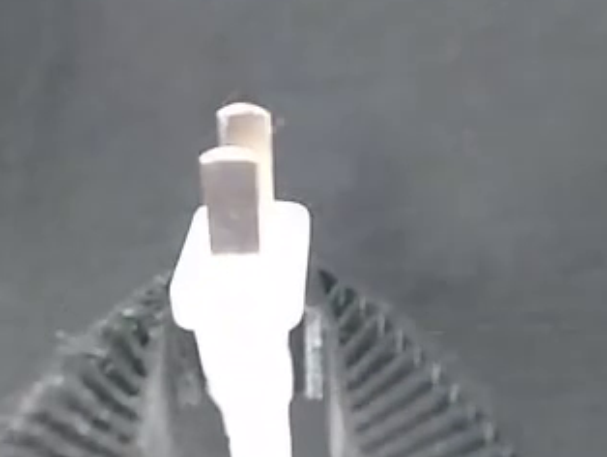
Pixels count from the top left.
Which of the point at (221, 186) or the point at (43, 138) is the shorter distance from the camera? Tell me briefly.
Going with the point at (221, 186).
How far is the white two-prong plug at (240, 256) from where the picture was taken? Roughly is fine. Tell me briefly.
5 inches from the camera.
What distance is the point at (234, 239) from the camera at? Roughly is fine. Tell me briefly.
Estimated at 5 inches.
What's the z-distance of the point at (575, 417) from the camera? Roughly is fine. Tell me briefly.
Maybe 7 inches.
